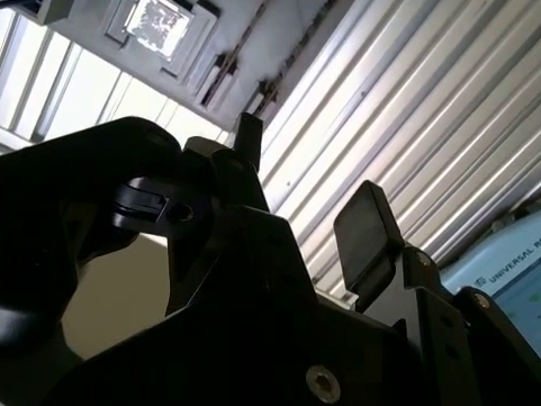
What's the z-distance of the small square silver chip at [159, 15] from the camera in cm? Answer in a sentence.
The z-distance from the camera to the small square silver chip at [159, 15] is 29.5 centimetres.
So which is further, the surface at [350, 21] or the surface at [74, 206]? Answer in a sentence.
Measured from the camera, the farther of the surface at [350, 21] and the surface at [74, 206] is the surface at [350, 21].
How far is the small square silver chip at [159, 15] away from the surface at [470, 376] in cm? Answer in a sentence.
The vector from the small square silver chip at [159, 15] to the surface at [470, 376] has a length of 28.9 centimetres.
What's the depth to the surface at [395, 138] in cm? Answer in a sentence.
The camera sees the surface at [395, 138] at a depth of 35.7 centimetres.
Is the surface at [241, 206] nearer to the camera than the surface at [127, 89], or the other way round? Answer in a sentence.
Between the surface at [127, 89] and the surface at [241, 206], the lens is nearest to the surface at [241, 206].
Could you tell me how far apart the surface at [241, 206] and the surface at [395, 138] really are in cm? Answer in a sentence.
The distance separating the surface at [241, 206] and the surface at [395, 138] is roughly 28.6 centimetres.
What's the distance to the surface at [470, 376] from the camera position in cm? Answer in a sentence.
The range from the camera to the surface at [470, 376] is 7.9 centimetres.
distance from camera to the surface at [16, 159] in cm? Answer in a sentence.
Relative to the camera, the surface at [16, 159] sits at a depth of 8.5 centimetres.
